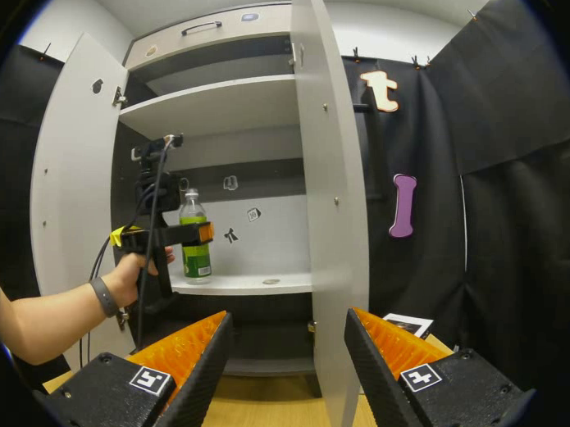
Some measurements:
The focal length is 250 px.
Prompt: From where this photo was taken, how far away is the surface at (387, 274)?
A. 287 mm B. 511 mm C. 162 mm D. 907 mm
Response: D

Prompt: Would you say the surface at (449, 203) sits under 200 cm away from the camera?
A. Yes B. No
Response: A

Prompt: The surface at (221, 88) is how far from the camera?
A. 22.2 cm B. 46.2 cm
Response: B

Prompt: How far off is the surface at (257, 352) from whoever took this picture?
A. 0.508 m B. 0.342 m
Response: A

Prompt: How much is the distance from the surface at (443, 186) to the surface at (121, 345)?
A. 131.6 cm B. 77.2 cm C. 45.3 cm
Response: A

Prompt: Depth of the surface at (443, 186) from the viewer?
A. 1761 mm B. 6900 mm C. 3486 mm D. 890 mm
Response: D

